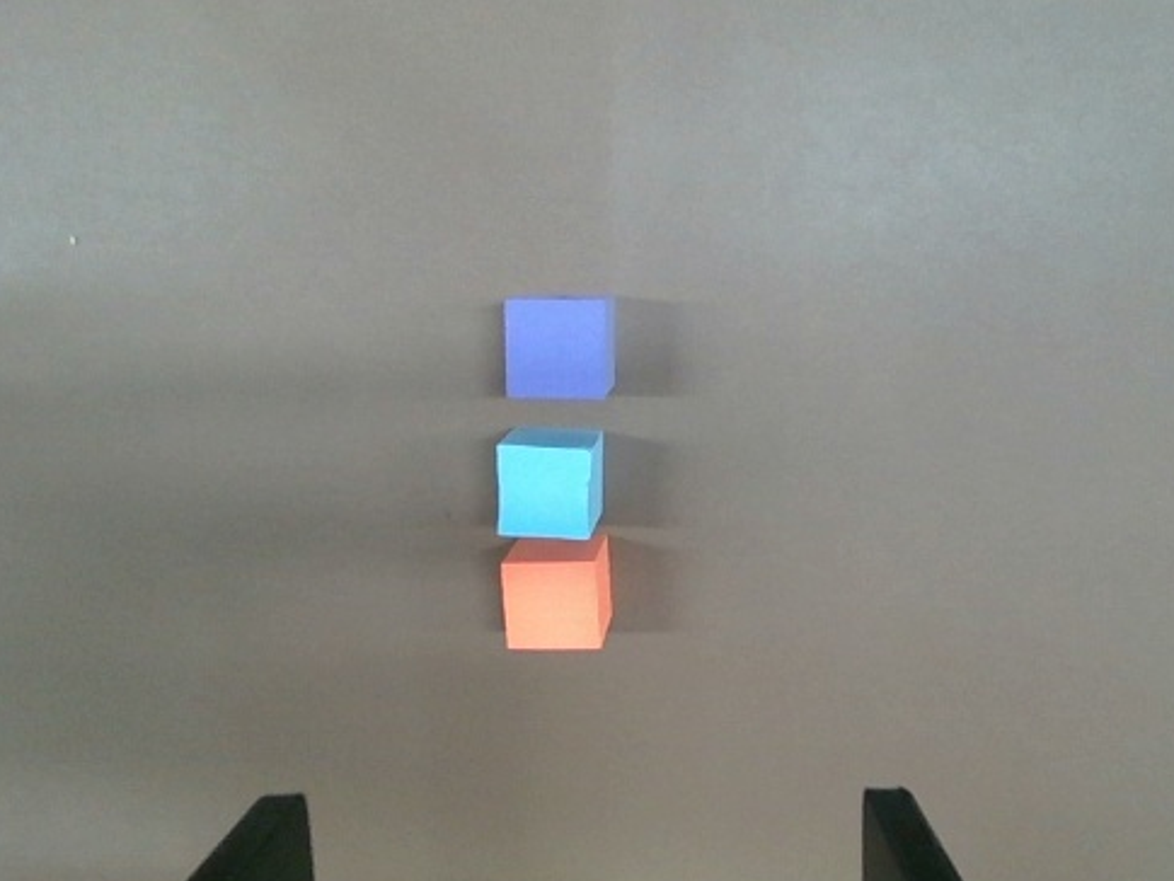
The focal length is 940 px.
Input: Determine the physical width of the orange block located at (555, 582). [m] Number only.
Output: 0.067
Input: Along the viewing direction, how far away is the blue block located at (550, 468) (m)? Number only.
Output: 0.587
